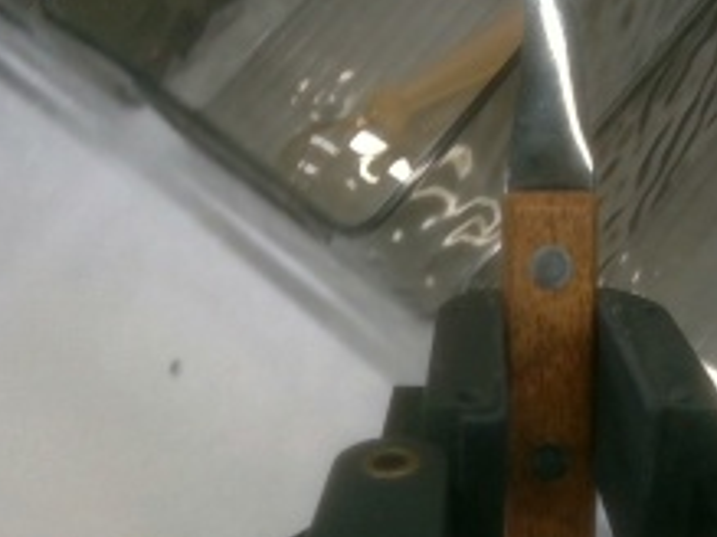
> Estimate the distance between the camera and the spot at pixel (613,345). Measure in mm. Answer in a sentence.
I'd say 75 mm.
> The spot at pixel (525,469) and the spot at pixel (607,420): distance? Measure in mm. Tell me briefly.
Roughly 12 mm in a straight line.
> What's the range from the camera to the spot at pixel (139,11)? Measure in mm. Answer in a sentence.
Its depth is about 277 mm.
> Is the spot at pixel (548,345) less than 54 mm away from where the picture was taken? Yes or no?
No.
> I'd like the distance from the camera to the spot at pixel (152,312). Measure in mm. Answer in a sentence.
It's about 287 mm away.
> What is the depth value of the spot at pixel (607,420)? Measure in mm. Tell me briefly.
About 77 mm from the camera.
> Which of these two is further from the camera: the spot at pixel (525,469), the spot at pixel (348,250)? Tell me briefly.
Looks like the spot at pixel (348,250).
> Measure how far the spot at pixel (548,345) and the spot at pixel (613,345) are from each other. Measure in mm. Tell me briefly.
Roughly 8 mm in a straight line.
